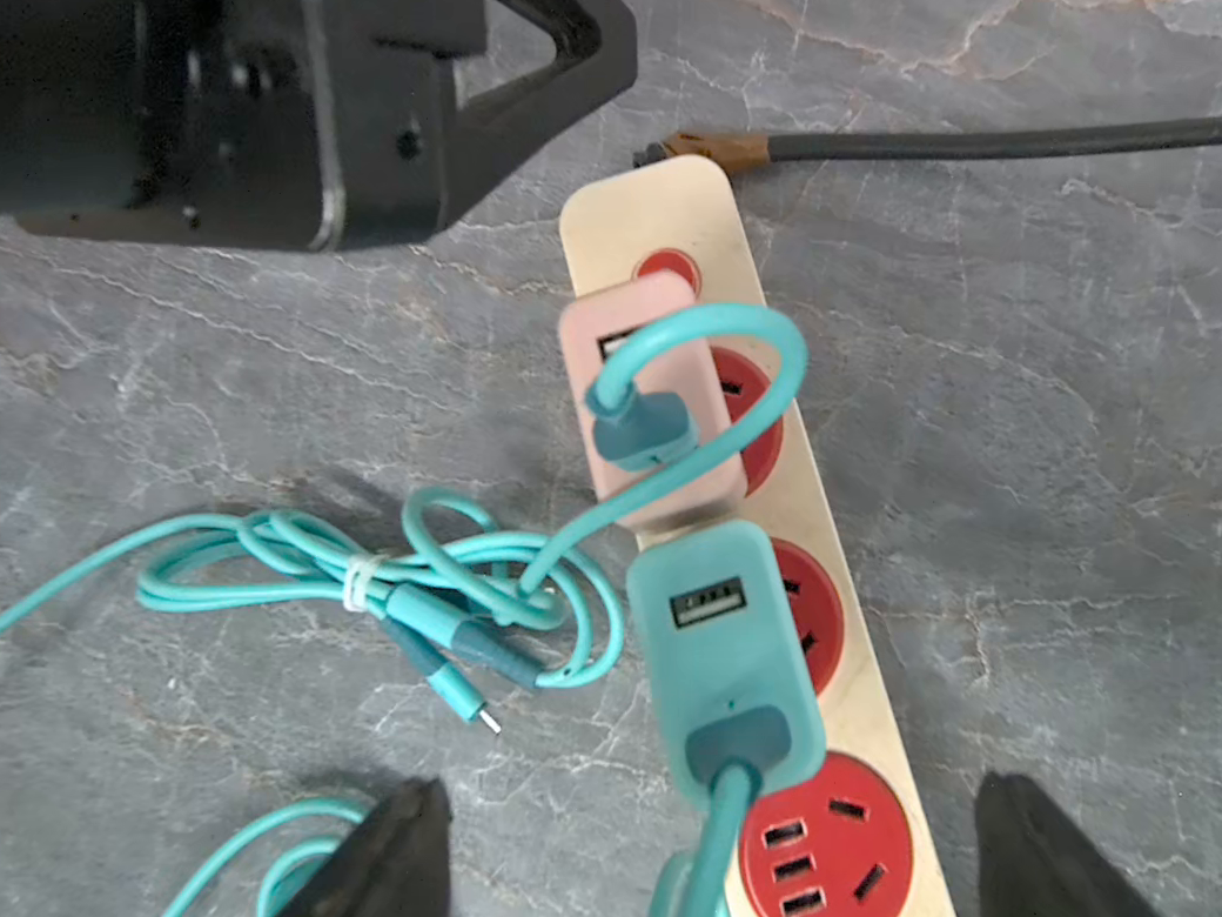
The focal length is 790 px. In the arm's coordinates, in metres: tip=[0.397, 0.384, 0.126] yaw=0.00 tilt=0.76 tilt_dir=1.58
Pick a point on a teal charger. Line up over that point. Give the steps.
Teal charger: at (732, 695)
Where the gripper would land: (717, 771)
Gap right in the image ≈ 0.002 m
Gap up in the image ≈ 0.010 m
Image right, in the arm's axes = (cos(yaw), sin(yaw)) = (cos(0.00), sin(0.00)) = (1.000, 0.000)
Image up, in the arm's axes = (-sin(yaw), cos(yaw)) = (0.000, 1.000)
Move = gap right × image right + gap up × image up = 0.002 × (1.000, 0.000) + 0.010 × (0.000, 1.000) = (0.002, 0.010) m
Goal = tip + move = (0.397, 0.384) + (0.002, 0.010) = (0.399, 0.394) m
Distance to move = √(0.002² + 0.010²) = 0.010 m
Lined up to begin with (within 0.02 m)? 0.010 < 0.02, so yes
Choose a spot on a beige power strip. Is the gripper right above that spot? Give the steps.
Beige power strip: at (655, 209)
Where the gripper would land: (717, 771)
Gap right in the image ≈ -0.017 m
Gap up in the image ≈ 0.116 m
Image right, in the arm's axes = (cos(yaw), sin(yaw)) = (cos(0.00), sin(0.00)) = (1.000, 0.000)
Image up, in the arm's axes = (-sin(yaw), cos(yaw)) = (0.000, 1.000)
Move = gap right × image right + gap up × image up = -0.017 × (1.000, 0.000) + 0.116 × (0.000, 1.000) = (-0.017, 0.116) m
Goal = tip + move = (0.397, 0.384) + (-0.017, 0.116) = (0.380, 0.500) m
Distance to move = √((-0.017)² + 0.116²) = 0.117 m
Lined up (within 0.02 m)? 0.117 ≥ 0.02, so no
